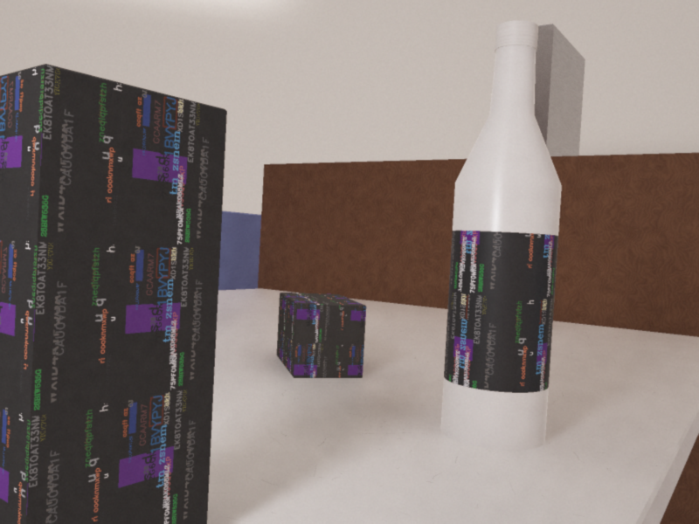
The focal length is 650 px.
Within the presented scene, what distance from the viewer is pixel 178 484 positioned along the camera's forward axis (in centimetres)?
27.7

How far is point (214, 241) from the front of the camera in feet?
0.933

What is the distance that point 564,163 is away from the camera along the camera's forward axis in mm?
1310

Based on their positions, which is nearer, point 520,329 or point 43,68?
point 43,68

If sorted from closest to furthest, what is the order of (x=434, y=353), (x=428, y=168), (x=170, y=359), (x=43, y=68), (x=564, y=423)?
(x=43, y=68), (x=170, y=359), (x=564, y=423), (x=434, y=353), (x=428, y=168)

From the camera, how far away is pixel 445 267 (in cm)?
145.1

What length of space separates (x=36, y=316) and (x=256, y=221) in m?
1.757

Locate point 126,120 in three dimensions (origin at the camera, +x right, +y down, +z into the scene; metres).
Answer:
(-0.085, -0.054, 0.247)

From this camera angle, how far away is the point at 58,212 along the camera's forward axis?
0.229m

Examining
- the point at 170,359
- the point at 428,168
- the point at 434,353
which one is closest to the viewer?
the point at 170,359

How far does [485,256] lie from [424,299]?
3.411 feet

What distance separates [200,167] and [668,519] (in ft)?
4.096

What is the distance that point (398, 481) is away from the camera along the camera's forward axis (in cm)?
37.5

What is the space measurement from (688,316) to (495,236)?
915 mm

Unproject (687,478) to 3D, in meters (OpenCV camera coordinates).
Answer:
(0.619, 0.396, 1.186)

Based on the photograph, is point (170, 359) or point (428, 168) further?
point (428, 168)

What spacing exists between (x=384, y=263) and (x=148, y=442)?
1.286m

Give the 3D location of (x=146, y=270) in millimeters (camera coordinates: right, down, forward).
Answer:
(-81, 3, 258)

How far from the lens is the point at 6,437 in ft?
0.776

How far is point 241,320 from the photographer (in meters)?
1.053

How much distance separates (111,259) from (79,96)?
0.061 meters

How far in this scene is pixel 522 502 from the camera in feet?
1.161
